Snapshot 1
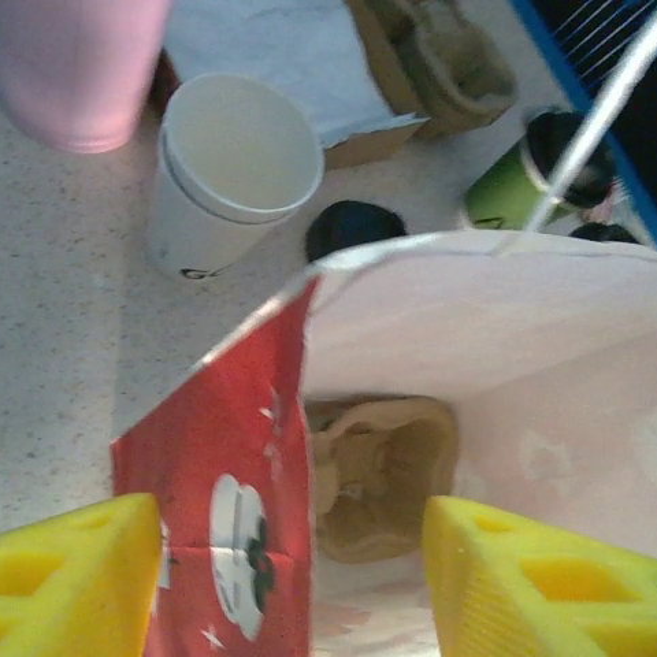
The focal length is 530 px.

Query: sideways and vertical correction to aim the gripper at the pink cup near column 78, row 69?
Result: 12.5 cm left and 6.7 cm up, roughly.
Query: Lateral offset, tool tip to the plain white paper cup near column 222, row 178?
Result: 4.7 cm left or so.
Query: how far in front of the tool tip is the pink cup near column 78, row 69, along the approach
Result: 27.3 cm along the approach axis.
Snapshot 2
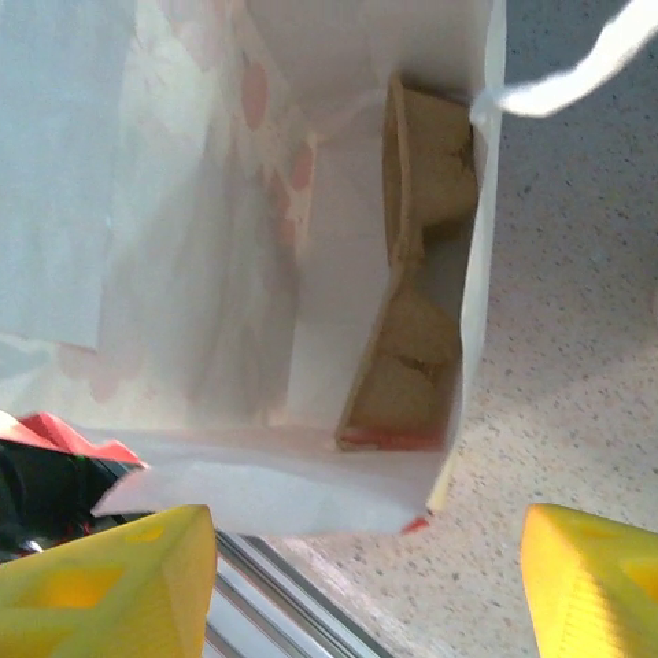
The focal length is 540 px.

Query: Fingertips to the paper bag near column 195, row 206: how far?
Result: That's about 17.7 cm.
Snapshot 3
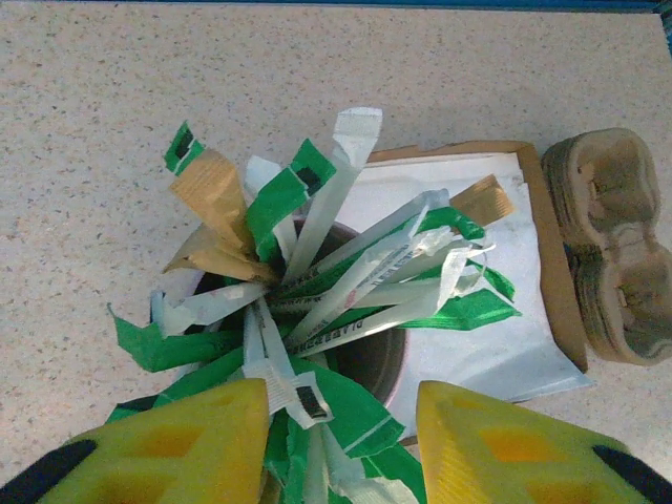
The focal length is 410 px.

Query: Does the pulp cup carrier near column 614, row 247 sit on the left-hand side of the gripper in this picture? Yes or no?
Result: No
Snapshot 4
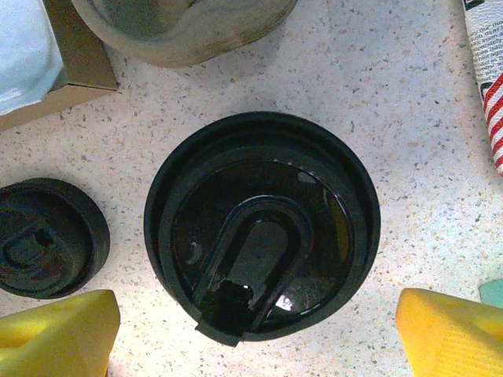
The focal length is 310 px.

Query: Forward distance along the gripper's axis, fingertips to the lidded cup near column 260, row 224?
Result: Estimated 1.8 cm.
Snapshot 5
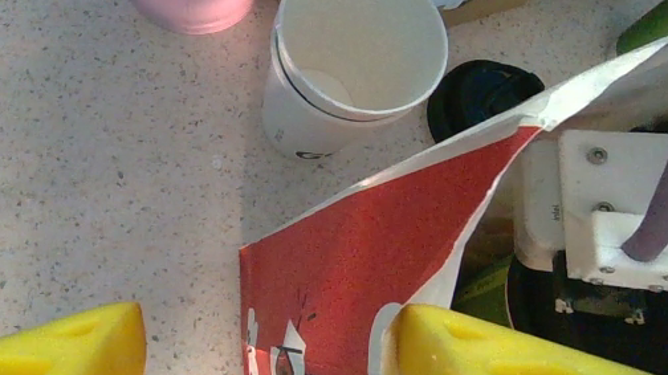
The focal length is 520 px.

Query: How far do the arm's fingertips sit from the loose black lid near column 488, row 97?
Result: The gap is 32.7 cm.
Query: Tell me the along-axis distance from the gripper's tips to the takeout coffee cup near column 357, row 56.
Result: 24.7 cm ahead.
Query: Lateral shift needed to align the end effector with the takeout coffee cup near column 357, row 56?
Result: Best guess: 5.4 cm right.
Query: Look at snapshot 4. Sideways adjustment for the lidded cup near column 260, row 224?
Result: 0.1 cm right, more or less.
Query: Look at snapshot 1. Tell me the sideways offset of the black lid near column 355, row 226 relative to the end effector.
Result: Just about 4.9 cm right.
